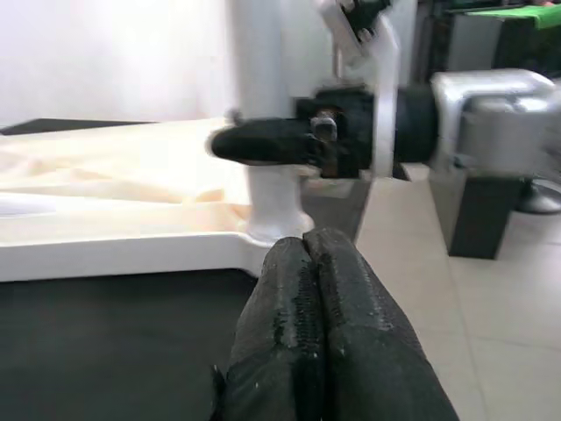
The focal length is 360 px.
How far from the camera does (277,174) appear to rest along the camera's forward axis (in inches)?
10.16

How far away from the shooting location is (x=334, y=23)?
0.670ft

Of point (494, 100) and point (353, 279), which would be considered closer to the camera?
point (353, 279)

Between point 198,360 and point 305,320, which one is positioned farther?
point 198,360

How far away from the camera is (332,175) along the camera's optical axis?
23.4 cm

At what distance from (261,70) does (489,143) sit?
0.458 ft

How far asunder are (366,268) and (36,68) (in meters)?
1.04

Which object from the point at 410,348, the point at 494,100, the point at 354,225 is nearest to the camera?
the point at 410,348

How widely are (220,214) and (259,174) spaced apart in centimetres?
9.6

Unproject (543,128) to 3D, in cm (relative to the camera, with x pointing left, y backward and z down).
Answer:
(-13.5, -18.5, -4.3)

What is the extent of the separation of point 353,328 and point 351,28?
0.19m

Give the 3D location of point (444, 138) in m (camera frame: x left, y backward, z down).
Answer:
(-0.094, -0.208, -0.042)

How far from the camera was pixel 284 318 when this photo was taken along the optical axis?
0.200ft

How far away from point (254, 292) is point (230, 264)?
0.27 meters

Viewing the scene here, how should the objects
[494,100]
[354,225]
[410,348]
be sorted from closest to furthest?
[410,348], [494,100], [354,225]

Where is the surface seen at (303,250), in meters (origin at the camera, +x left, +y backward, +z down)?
(-0.005, -0.084, 0.009)

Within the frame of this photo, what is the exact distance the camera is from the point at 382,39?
7.75 inches

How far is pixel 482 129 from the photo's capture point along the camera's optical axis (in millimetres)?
194

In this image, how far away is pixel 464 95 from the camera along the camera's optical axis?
0.644ft

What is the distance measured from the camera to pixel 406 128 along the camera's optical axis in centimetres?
21.2

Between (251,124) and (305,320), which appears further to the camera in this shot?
(251,124)

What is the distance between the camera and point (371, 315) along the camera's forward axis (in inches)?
2.43
